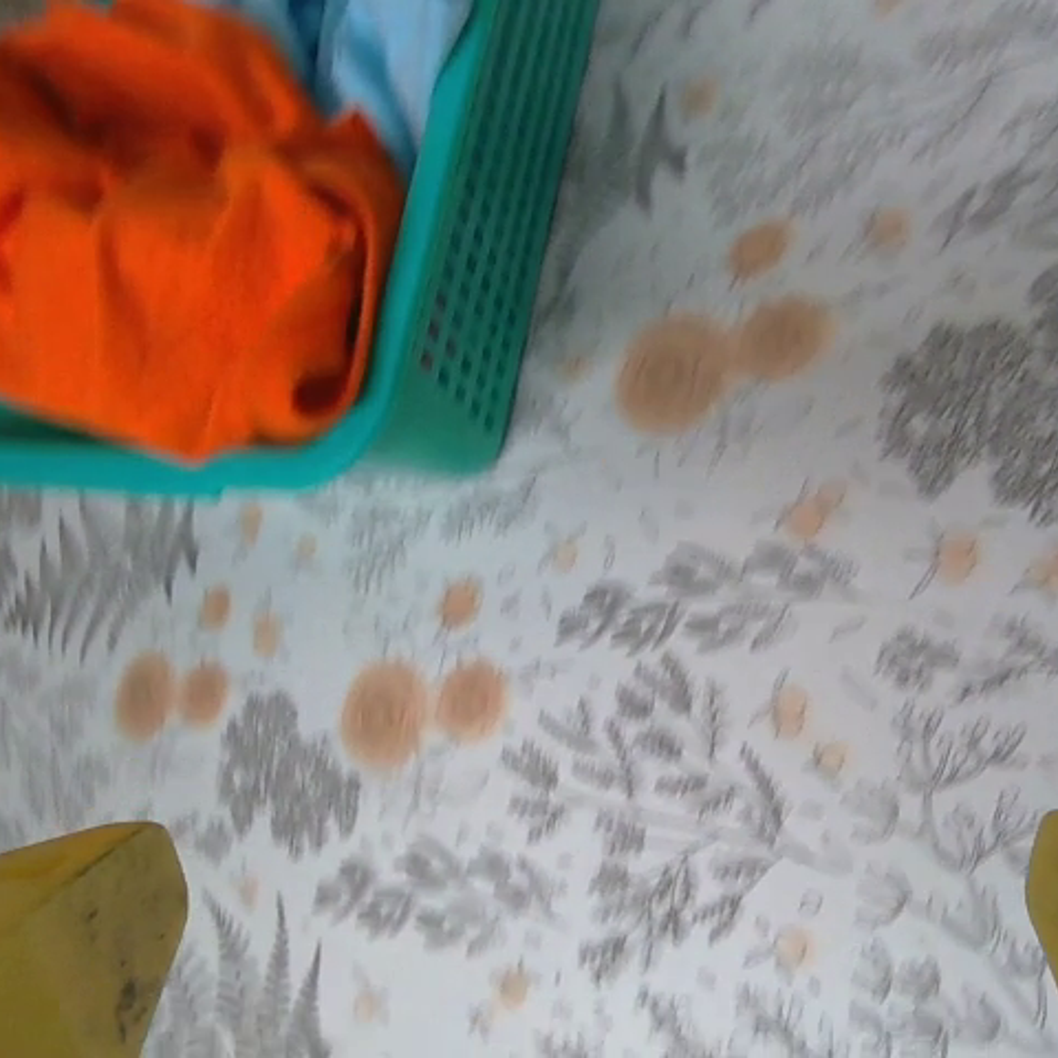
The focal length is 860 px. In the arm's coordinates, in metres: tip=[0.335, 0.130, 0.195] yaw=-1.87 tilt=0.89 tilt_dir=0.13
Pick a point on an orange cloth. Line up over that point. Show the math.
Orange cloth: pixel (139, 243)
Where the gripper would land: (891, 835)
Error right in the image ≈ -0.156 m
Error up in the image ≈ 0.160 m
Image right, in the arm's axes = (cos(yaw), sin(yaw)) = (cos(-1.87), sin(-1.87)) = (-0.295, -0.956)
Image up, in the arm's axes = (-sin(yaw), cos(yaw)) = (0.956, -0.295)
Move = error right × image right + error up × image up = -0.156 × (-0.295, -0.956) + 0.160 × (0.956, -0.295) = (0.199, 0.102) m
Target = tip + move = (0.335, 0.130) + (0.199, 0.102) = (0.534, 0.232) m
Distance to move = √(0.199² + 0.102²) = 0.224 m
Lined up already (within 0.02 m)? 0.224 ≥ 0.02, so no
